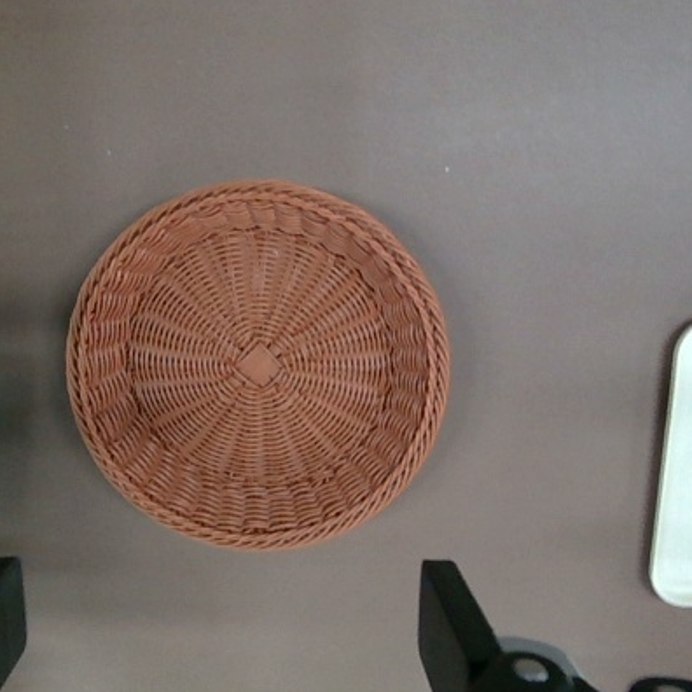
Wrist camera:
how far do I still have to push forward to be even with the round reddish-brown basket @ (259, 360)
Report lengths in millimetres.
About 396 mm.

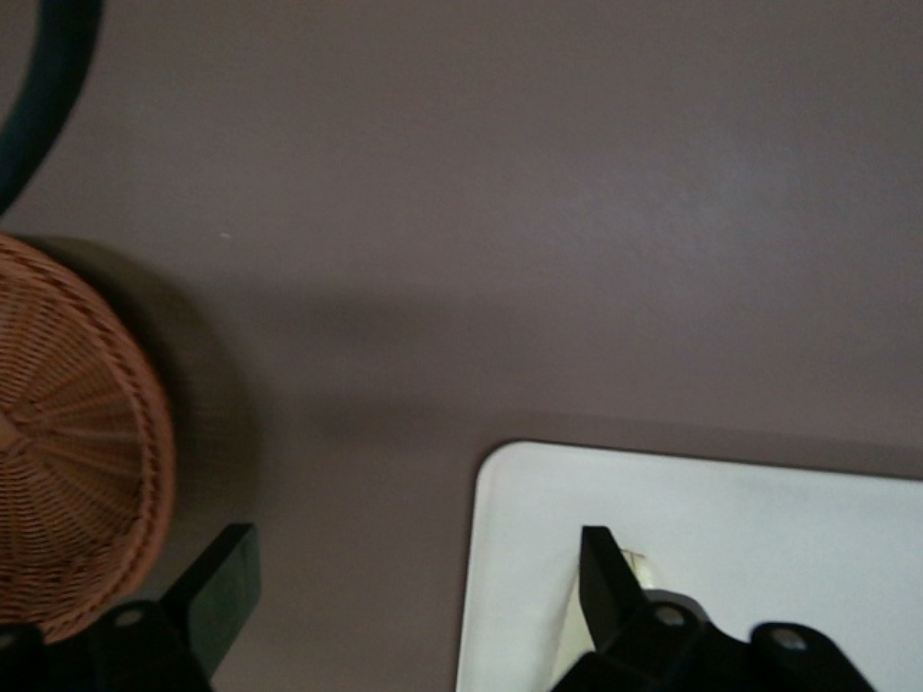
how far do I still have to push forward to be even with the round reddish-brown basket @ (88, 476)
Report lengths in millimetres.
About 228 mm.

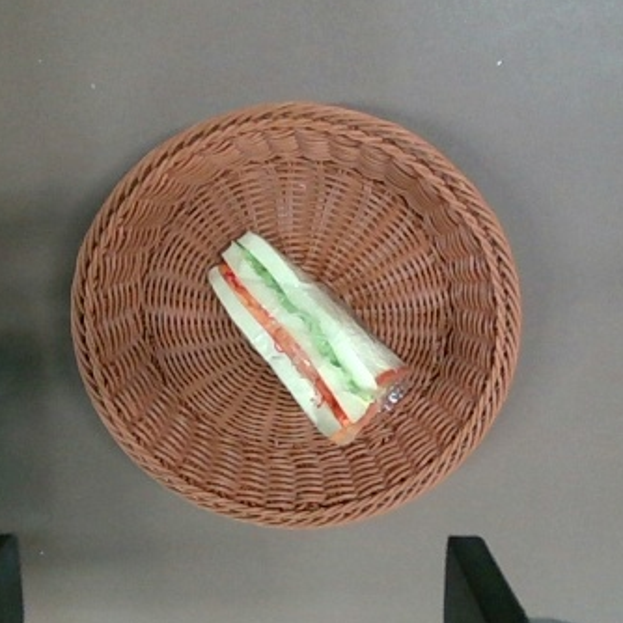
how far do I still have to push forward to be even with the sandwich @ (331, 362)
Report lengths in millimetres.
About 254 mm.

